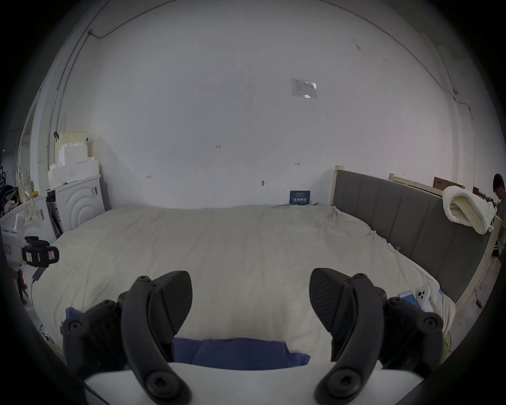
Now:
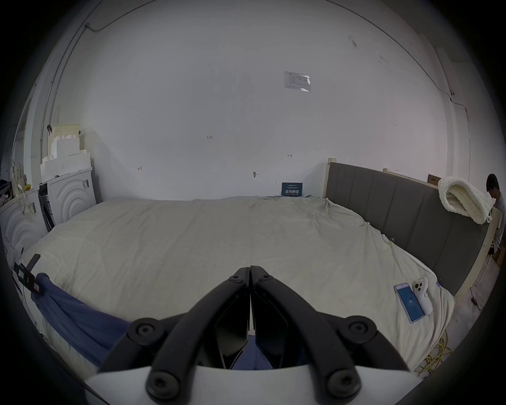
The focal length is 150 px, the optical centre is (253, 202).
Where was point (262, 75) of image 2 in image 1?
[268, 83]
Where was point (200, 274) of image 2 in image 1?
[213, 285]
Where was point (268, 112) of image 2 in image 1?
[275, 121]
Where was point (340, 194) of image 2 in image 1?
[347, 202]
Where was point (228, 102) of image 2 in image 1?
[235, 111]
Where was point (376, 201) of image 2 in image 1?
[382, 210]
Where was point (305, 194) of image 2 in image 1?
[312, 201]
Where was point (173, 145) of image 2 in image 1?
[181, 155]
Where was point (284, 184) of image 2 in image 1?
[292, 192]
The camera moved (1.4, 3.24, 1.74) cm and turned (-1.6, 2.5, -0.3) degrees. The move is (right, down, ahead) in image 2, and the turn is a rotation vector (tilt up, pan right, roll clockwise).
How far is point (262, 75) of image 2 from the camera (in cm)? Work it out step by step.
Same point in image 1: (268, 83)
Lens distortion: too large to triangulate
Depth by eye ≈ 88.2 cm
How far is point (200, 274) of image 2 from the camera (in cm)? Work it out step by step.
Same point in image 1: (213, 285)
Lens distortion: too large to triangulate
Depth by eye ≈ 39.7 cm
